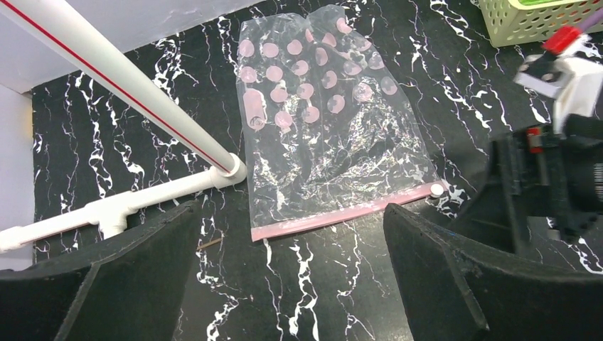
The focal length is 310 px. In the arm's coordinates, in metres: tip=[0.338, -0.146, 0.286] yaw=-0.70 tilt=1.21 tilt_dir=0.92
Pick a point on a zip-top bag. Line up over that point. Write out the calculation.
Zip-top bag: pixel (328, 142)
Spot straight below the gripper: (321, 252)
Offset right in the picture ~ 0.014 m
Offset up in the picture ~ 0.154 m
Picture right, in the arm's axes = (cos(yaw), sin(yaw)) = (cos(-0.70), sin(-0.70)) = (0.765, -0.644)
Picture up, in the arm's axes = (-sin(yaw), cos(yaw)) = (0.644, 0.765)
Move = offset right * picture right + offset up * picture up = 0.014 * (0.765, -0.644) + 0.154 * (0.644, 0.765) = (0.110, 0.109) m
Target = tip + move = (0.338, -0.146) + (0.110, 0.109) = (0.448, -0.037) m
Length of the move = sqrt(0.110**2 + 0.109**2) = 0.155 m
Already lined up (within 0.02 m)? 0.155 >= 0.02, so no
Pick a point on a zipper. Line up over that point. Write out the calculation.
Zipper: pixel (342, 215)
Spot straight below the gripper: (321, 252)
Offset right in the picture ~ 0.029 m
Offset up in the picture ~ 0.045 m
Picture right, in the arm's axes = (cos(yaw), sin(yaw)) = (cos(-0.70), sin(-0.70)) = (0.765, -0.644)
Picture up, in the arm's axes = (-sin(yaw), cos(yaw)) = (0.644, 0.765)
Move = offset right * picture right + offset up * picture up = 0.029 * (0.765, -0.644) + 0.045 * (0.644, 0.765) = (0.051, 0.016) m
Target = tip + move = (0.338, -0.146) + (0.051, 0.016) = (0.389, -0.130) m
Length of the move = sqrt(0.051**2 + 0.016**2) = 0.053 m
Already lined up (within 0.02 m)? 0.053 >= 0.02, so no
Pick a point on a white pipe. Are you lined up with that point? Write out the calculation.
White pipe: pixel (142, 93)
Spot straight below the gripper: (321, 252)
Offset right in the picture ~ -0.114 m
Offset up in the picture ~ 0.095 m
Picture right, in the arm's axes = (cos(yaw), sin(yaw)) = (cos(-0.70), sin(-0.70)) = (0.765, -0.644)
Picture up, in the arm's axes = (-sin(yaw), cos(yaw)) = (0.644, 0.765)
Move = offset right * picture right + offset up * picture up = -0.114 * (0.765, -0.644) + 0.095 * (0.644, 0.765) = (-0.026, 0.146) m
Target = tip + move = (0.338, -0.146) + (-0.026, 0.146) = (0.312, 0.000) m
Length of the move = sqrt((-0.026)**2 + 0.146**2) = 0.148 m
Lined up (within 0.02 m)? 0.148 >= 0.02, so no
